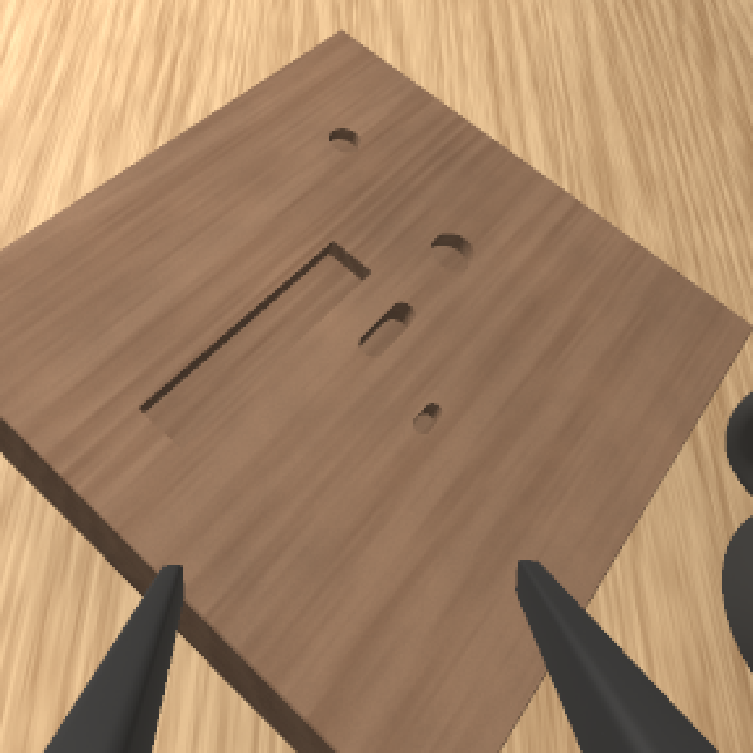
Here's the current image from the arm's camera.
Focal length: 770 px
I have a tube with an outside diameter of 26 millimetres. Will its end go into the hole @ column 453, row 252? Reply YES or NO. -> NO
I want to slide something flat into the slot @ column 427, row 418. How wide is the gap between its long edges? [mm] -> 6
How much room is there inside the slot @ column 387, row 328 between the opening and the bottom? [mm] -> 11
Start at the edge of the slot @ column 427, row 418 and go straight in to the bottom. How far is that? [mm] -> 8
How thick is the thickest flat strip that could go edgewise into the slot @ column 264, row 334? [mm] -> 17
